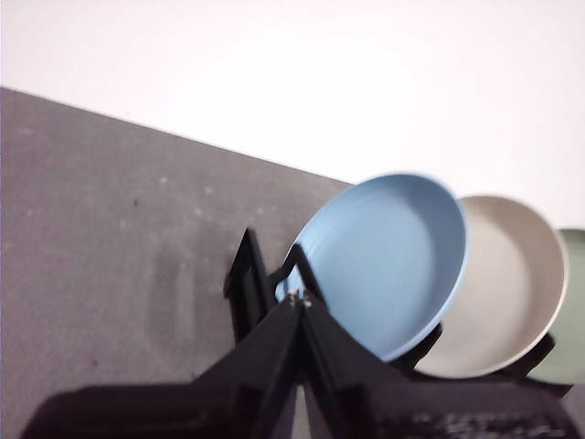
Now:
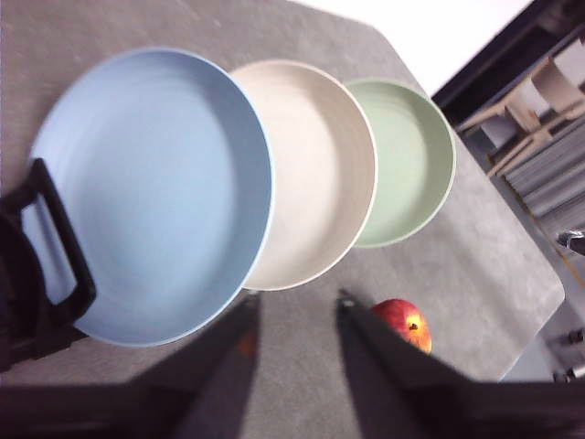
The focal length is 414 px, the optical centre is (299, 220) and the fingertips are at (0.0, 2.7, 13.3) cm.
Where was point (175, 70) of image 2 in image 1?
[394, 189]
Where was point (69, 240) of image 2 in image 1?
[315, 283]
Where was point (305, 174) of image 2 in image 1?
[496, 282]
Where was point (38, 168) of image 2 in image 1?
[296, 248]
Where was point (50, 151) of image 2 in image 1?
[305, 241]
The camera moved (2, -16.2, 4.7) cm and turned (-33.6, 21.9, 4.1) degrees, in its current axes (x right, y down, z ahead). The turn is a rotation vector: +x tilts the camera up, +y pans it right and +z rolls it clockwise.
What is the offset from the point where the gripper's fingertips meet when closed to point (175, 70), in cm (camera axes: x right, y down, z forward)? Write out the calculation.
In image 1: (394, 189)
Lens distortion: small
With the camera's turn undone = (394, 189) rotated by (33.6, -21.9, -4.1) degrees = (218, -105)
Shift in y = -105 − 70 = -175 px
Pixels from centre = -105 − 220 = -325 px
Depth = (focal length × move down − pixels from centre × move ahead) / shift = (414 × (-16.2) − (-325) × 4.7) / (-175) = (-6706.8 − (-1527.5)) / (-175) = -5179.3 / (-175) = 29.6 cm
Right of the camera = (x − centre x) × depth / focal length = (175 − 299) × 29.6 / 414 = -8.9 cm
Down from the camera = (y − centre y) × depth / focal length = (70 − 220) × 29.6 / 414 = -10.7 cm
From the fingertips = (right, down, depth) − fingertips = (-8.9, -10.7, 29.6) − (0.0, 2.7, 13.3) = (-8.9, -13.4, 16.3) cm
Is that point where the fingertips would close? no
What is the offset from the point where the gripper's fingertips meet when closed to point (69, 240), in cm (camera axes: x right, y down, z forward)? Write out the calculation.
In image 1: (315, 283)
Lens distortion: small
With the camera's turn undone = (315, 283) rotated by (33.6, -21.9, -4.1) degrees = (135, 25)
Shift in y = 25 − 240 = -215 px
Pixels from centre = 25 − 220 = -195 px
Depth = (focal length × move down − pixels from centre × move ahead) / shift = (414 × (-16.2) − (-195) × 4.7) / (-215) = (-6706.8 − (-916.5)) / (-215) = -5790.3 / (-215) = 26.9 cm
Right of the camera = (x − centre x) × depth / focal length = (69 − 299) × 26.9 / 414 = -14.9 cm
Down from the camera = (y − centre y) × depth / focal length = (240 − 220) × 26.9 / 414 = 1.3 cm
From the fingertips = (right, down, depth) − fingertips = (-14.9, 1.3, 26.9) − (0.0, 2.7, 13.3) = (-14.9, -1.4, 13.6) cm
Is that point where the fingertips would close? no
